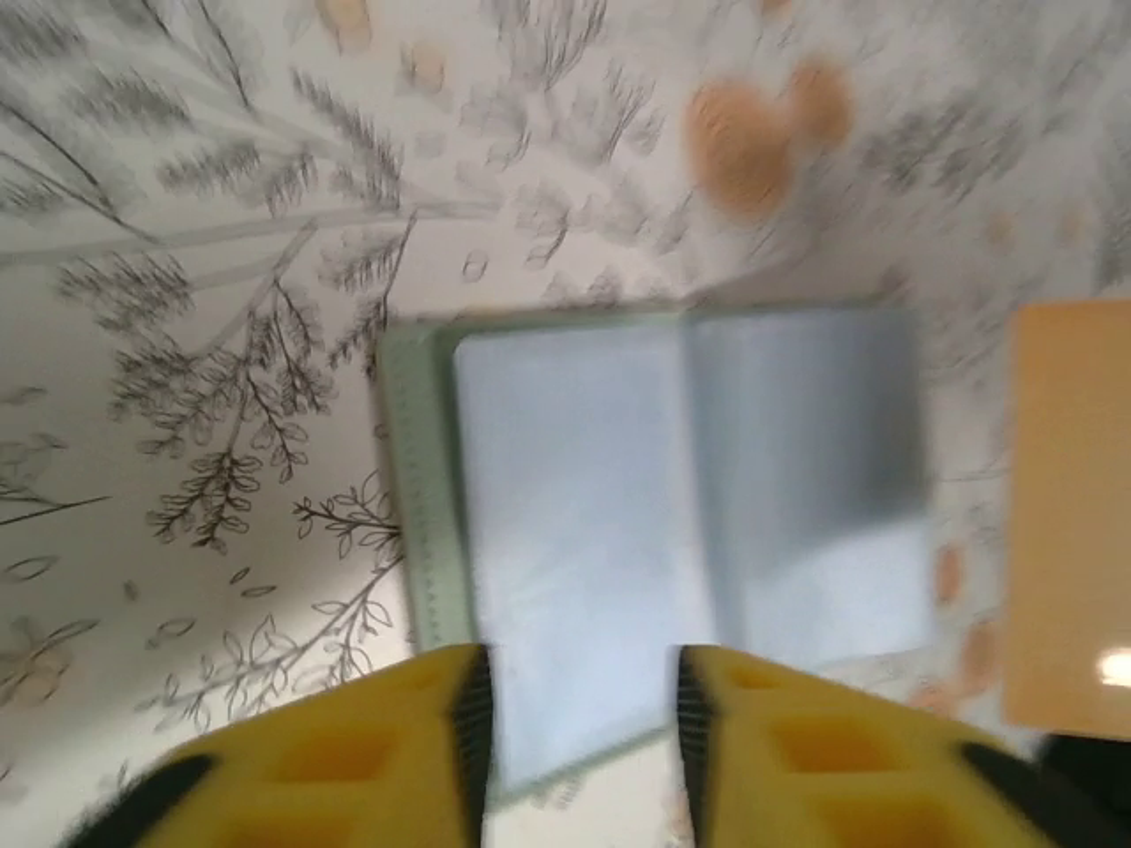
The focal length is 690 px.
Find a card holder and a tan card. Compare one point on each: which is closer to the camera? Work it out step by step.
Card holder: pixel (691, 529), depth: about 17.3 cm
Tan card: pixel (1068, 513), depth: about 12.9 cm
Depths: 12.9 < 17.3
Closer: tan card
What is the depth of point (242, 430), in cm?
12.4
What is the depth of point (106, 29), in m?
0.114
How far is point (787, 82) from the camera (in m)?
0.200
